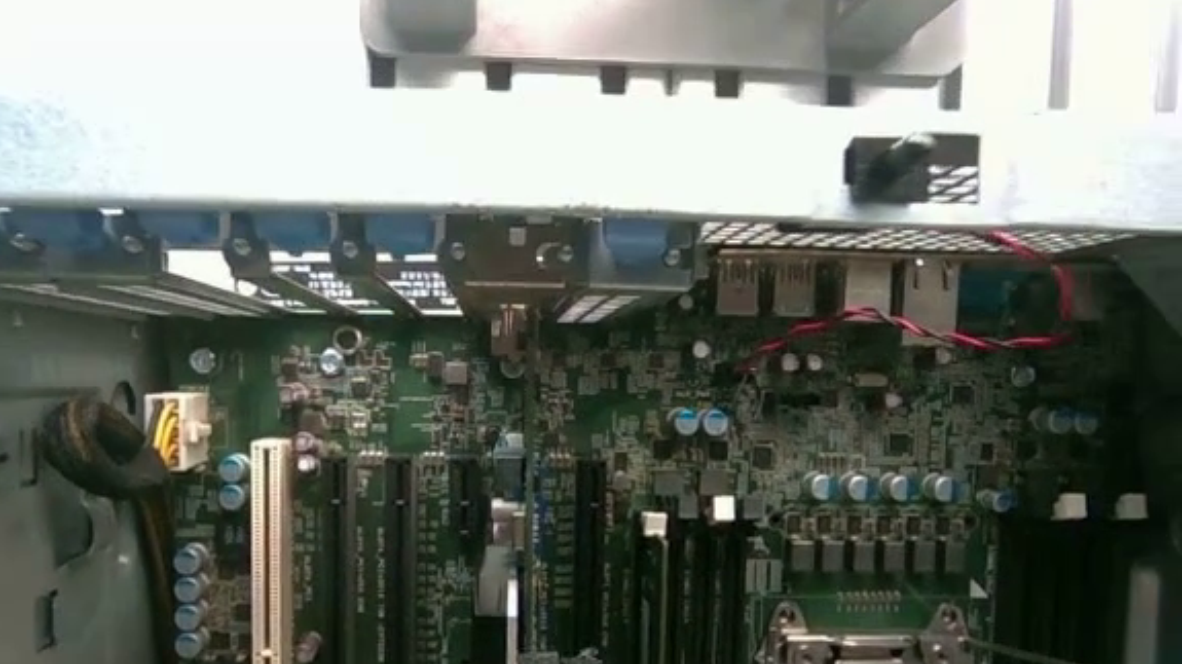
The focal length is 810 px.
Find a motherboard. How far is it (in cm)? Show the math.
Location: (726, 541)
Edge pixels: (180, 543), (996, 556)
Span in the image = √((996 − 180)² + (556 − 543)²) = 816 px
Real span ≈ 27.2 cm
Distance = focal length × real span / span in the image = 810 × 27.2 / 816 = 27.0 cm
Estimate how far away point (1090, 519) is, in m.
0.267
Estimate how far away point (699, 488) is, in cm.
26.4
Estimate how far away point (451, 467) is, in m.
0.263
